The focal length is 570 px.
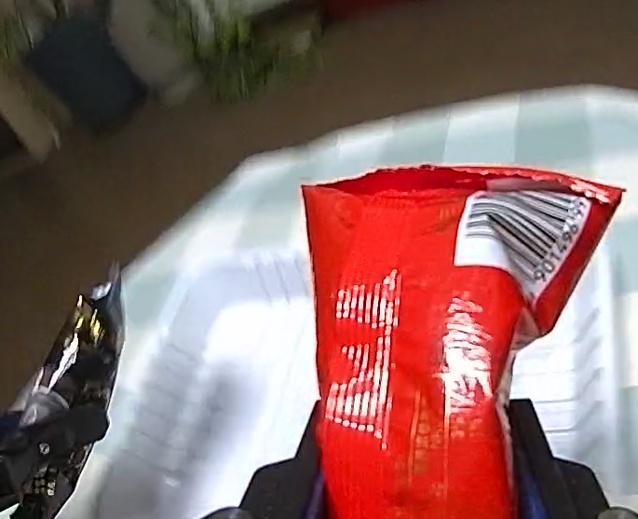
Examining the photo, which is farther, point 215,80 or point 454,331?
point 215,80

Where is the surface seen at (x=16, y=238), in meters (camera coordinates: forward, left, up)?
(2.181, 1.294, 0.094)

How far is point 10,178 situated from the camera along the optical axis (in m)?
2.82

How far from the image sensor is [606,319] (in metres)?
0.22

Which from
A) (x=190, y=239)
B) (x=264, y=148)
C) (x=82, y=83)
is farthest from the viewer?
(x=82, y=83)

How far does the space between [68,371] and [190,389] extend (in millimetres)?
117

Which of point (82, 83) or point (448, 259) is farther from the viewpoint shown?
point (82, 83)

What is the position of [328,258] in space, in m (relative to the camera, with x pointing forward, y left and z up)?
(0.108, -0.002, 0.000)

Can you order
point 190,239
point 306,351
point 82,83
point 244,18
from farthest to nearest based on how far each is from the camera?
point 82,83 → point 244,18 → point 190,239 → point 306,351

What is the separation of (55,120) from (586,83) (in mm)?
2579

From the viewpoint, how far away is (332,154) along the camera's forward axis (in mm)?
465

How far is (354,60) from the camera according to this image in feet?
5.50

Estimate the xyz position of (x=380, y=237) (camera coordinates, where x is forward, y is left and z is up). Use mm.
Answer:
(105, -11, 4)

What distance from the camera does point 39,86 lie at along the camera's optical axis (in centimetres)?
255.8

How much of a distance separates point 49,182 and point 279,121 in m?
1.35

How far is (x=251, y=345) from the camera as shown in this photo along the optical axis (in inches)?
13.99

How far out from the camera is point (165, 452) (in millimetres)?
313

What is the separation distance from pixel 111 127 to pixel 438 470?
2.57 metres

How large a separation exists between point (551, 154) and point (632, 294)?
0.13 meters

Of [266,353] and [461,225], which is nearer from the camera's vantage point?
[461,225]

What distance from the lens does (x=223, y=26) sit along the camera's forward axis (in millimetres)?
1862

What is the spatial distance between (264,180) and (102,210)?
5.091 ft

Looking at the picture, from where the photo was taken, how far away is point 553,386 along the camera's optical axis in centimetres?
24.0
